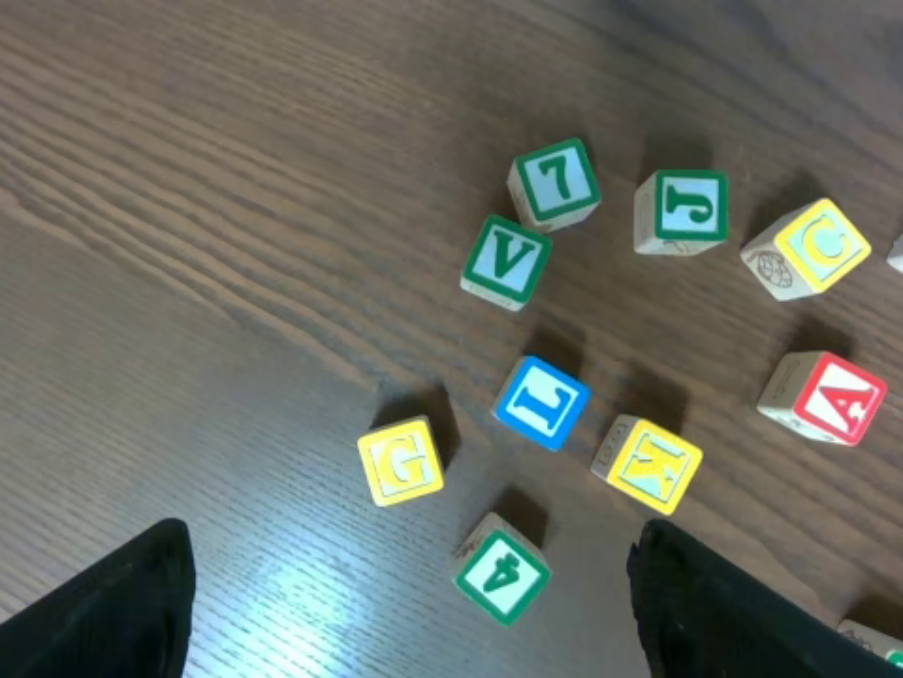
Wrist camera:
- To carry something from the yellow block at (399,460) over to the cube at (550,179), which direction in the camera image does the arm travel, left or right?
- Right
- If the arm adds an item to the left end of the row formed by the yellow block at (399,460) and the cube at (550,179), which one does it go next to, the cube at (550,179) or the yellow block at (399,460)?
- The yellow block
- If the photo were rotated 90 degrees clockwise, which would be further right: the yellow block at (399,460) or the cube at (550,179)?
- The cube
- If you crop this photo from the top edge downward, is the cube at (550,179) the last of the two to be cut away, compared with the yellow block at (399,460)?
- No
